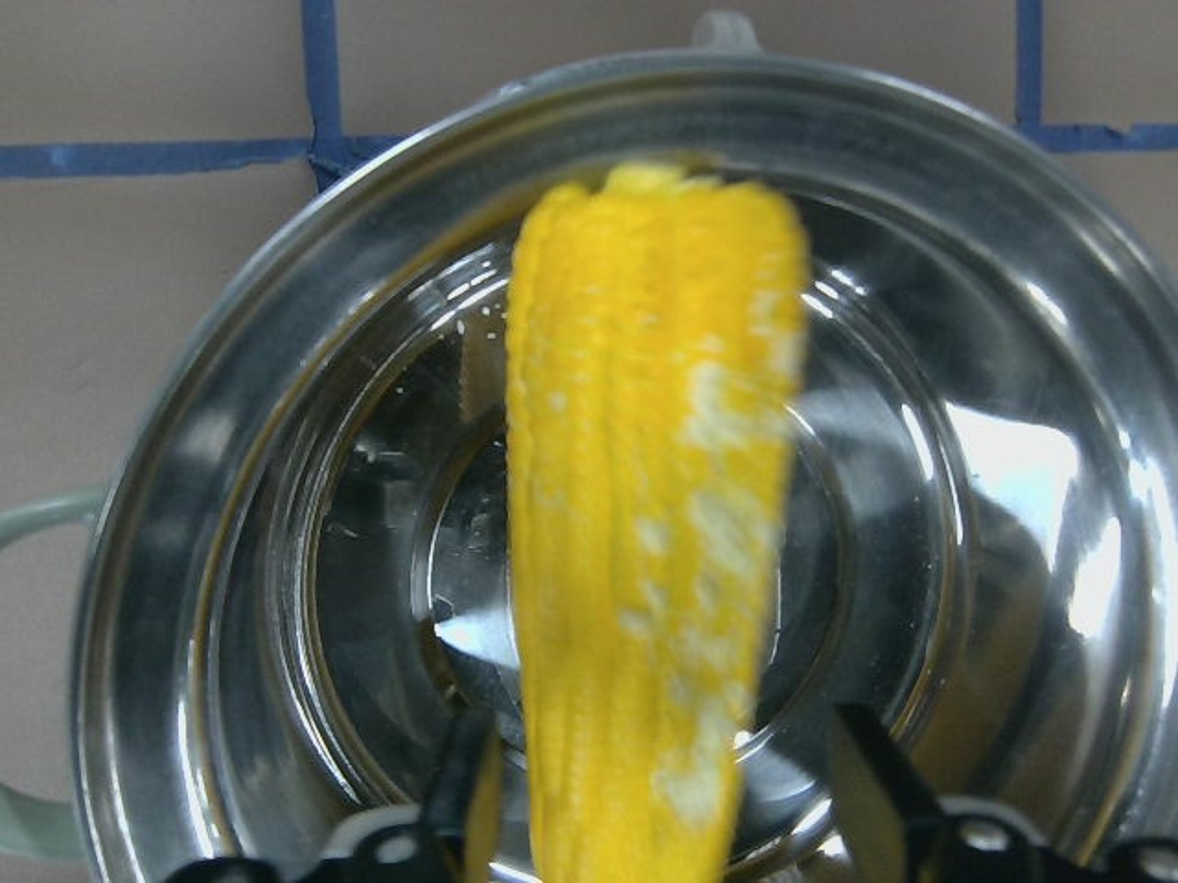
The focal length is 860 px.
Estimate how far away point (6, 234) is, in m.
0.247
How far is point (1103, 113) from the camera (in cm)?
29.0
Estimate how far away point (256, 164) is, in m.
0.254
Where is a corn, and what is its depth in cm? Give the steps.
Location: (646, 550)
Endpoints: (508, 519), (782, 528)
Span in the image = sqrt((782 - 508)^2 + (528 - 519)^2) = 274 px
Real span ≈ 6.0 cm
Depth = focal length * real span / span in the image = 860 * 6.0 / 274 = 18.8 cm
